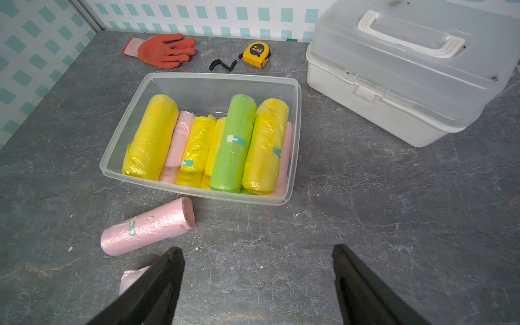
width (the green roll seen at x=230, y=160):
41 millimetres
est. length of the yellow roll seen at x=147, y=150:
142 millimetres
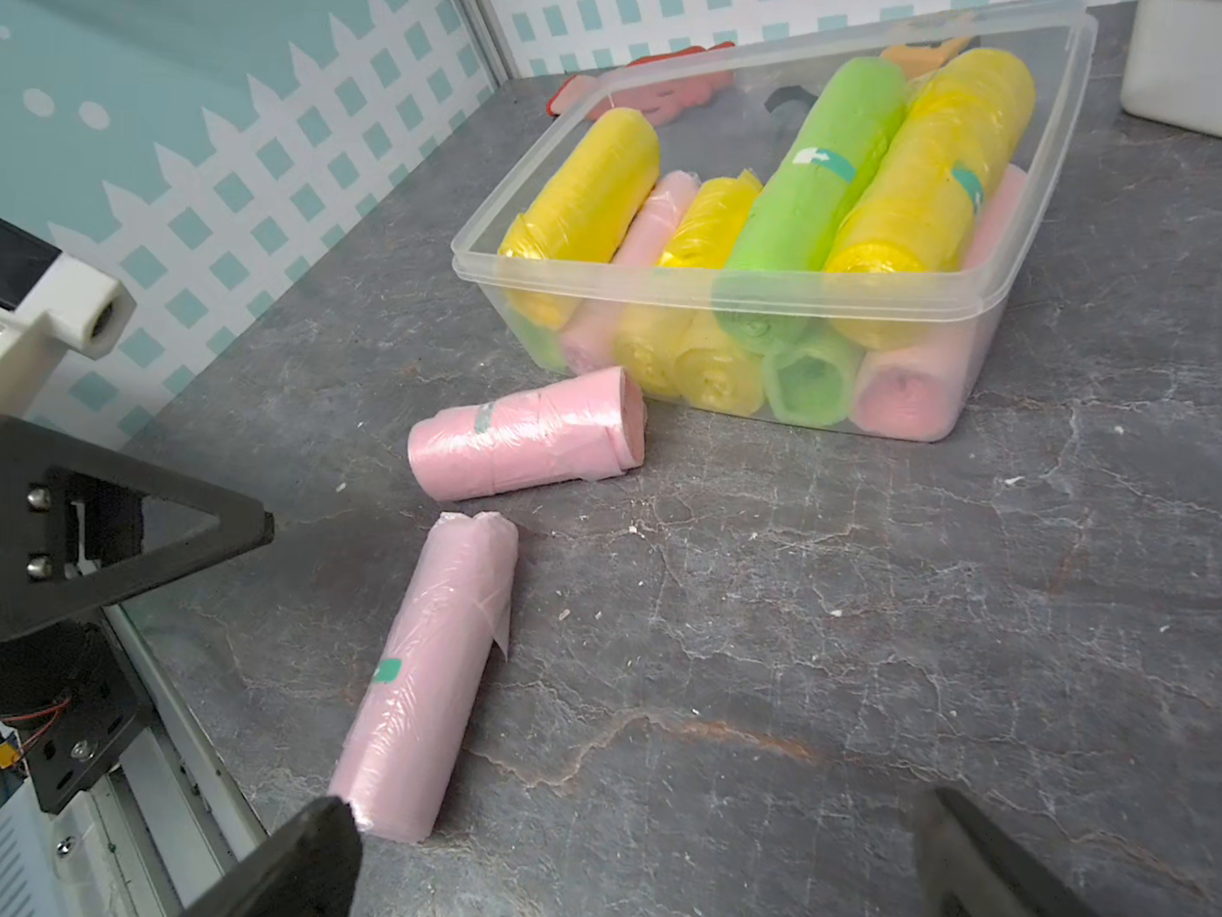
width (the paler pink roll seen at x=399, y=755):
44 millimetres
